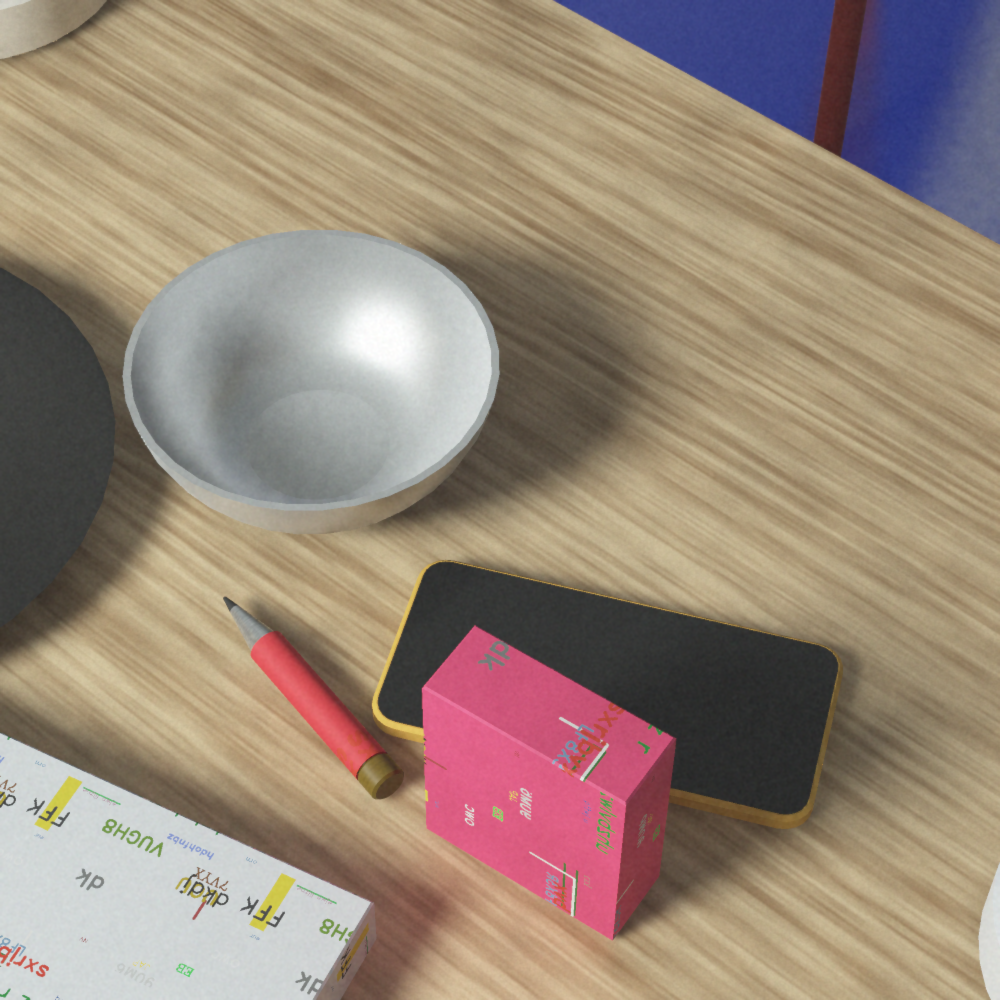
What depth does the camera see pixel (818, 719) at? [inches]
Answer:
Around 33 inches
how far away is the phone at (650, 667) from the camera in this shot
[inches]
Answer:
Around 33 inches
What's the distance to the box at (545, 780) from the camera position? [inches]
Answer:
Around 29 inches
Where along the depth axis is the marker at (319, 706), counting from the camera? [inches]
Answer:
Around 33 inches
